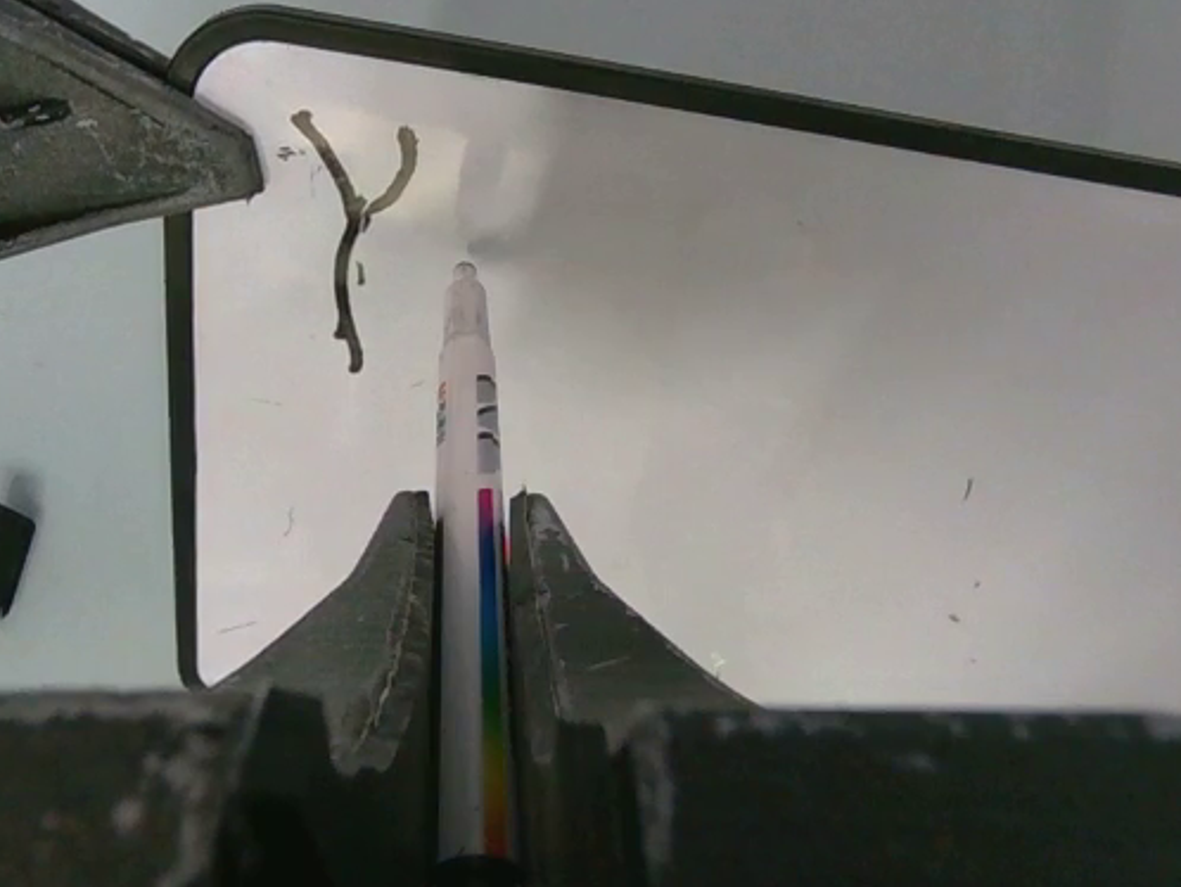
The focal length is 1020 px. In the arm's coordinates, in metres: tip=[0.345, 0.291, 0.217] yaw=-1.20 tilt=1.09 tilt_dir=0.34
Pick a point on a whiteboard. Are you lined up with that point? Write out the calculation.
Whiteboard: pixel (966, 428)
Where the gripper would land if it went straight down: (448, 570)
Offset right in the picture ≈ 0.116 m
Offset up in the picture ≈ 0.027 m
Picture right, in the arm's axes = (cos(yaw), sin(yaw)) = (cos(-1.20), sin(-1.20)) = (0.362, -0.932)
Picture up, in the arm's axes = (-sin(yaw), cos(yaw)) = (0.932, 0.362)
Move = offset right * picture right + offset up * picture up = 0.116 * (0.362, -0.932) + 0.027 * (0.932, 0.362) = (0.067, -0.098) m
Goal = tip + move = (0.345, 0.291) + (0.067, -0.098) = (0.412, 0.193) m
Length of the move = sqrt(0.067^2 + (-0.098)^2) = 0.119 m
Lined up (within 0.02 m)? 0.119 >= 0.02, so no
